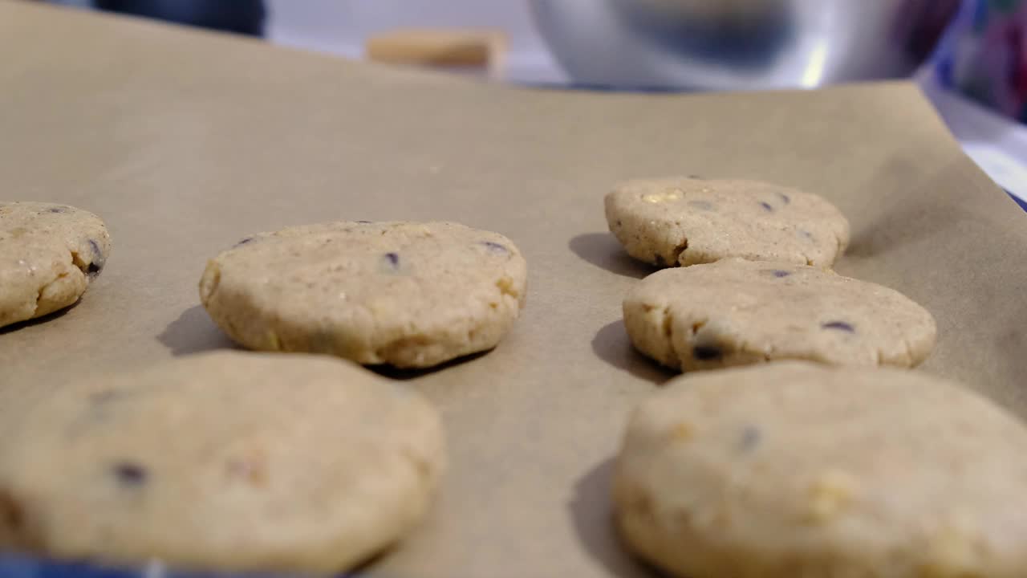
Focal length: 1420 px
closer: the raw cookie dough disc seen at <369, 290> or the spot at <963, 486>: The spot at <963, 486>.
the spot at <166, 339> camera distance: 30 cm.
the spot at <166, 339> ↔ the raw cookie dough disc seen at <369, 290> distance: 5 cm.
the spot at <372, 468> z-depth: 22 cm.
